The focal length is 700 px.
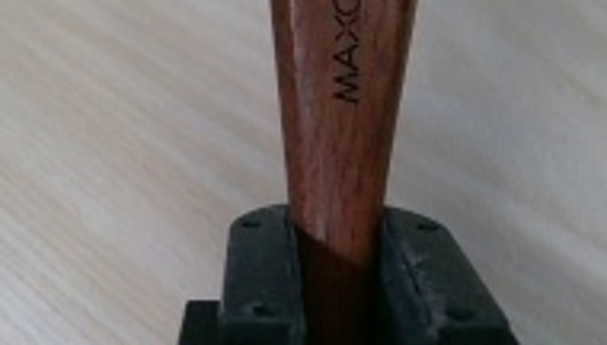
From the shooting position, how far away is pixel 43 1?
0.166 metres

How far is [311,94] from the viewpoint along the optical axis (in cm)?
8.9

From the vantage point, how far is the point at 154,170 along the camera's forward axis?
0.152m

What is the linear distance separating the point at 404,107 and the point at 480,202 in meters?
0.026

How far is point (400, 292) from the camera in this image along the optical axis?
0.270 feet

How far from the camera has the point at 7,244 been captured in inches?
5.92

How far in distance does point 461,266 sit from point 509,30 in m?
0.085

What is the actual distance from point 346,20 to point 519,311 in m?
0.077

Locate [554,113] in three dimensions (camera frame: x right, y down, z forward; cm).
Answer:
(5.1, -1.2, 14.7)

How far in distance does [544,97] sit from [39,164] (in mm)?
111

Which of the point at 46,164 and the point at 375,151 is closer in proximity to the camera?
the point at 375,151

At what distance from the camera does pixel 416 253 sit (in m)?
0.085

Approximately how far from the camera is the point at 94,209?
0.151 m

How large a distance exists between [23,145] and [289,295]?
0.103m

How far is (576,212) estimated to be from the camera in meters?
0.142

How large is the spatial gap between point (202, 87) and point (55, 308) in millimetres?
58

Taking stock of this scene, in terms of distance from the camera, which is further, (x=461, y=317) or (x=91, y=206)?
(x=91, y=206)

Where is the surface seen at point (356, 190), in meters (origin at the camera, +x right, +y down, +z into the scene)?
(0.007, 0.002, 0.091)

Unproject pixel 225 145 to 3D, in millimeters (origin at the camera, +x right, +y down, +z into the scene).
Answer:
(-17, -6, 152)

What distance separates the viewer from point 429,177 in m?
0.146

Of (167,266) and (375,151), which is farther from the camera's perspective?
(167,266)
